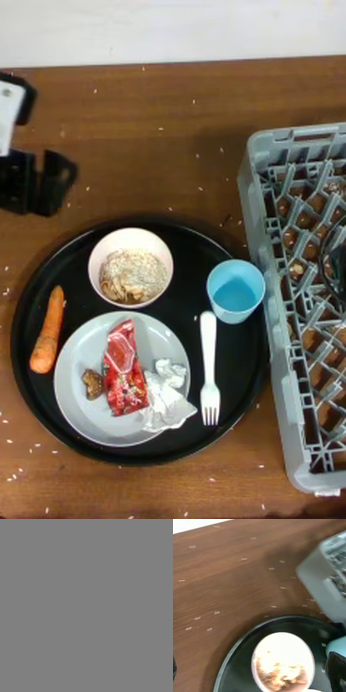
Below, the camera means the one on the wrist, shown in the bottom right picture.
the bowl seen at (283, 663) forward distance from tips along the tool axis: 16.1 centimeters
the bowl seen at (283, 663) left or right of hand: right
